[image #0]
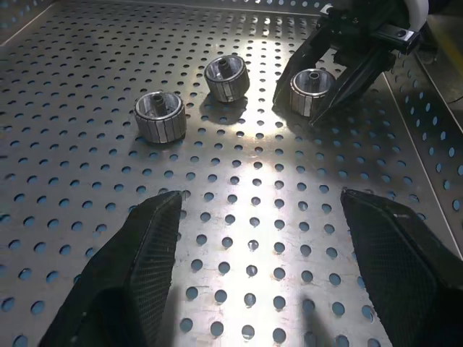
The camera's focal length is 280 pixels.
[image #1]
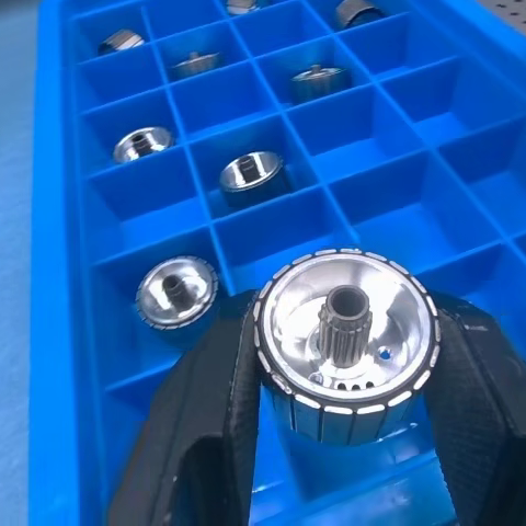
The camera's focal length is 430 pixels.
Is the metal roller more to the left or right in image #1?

right

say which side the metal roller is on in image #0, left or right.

left

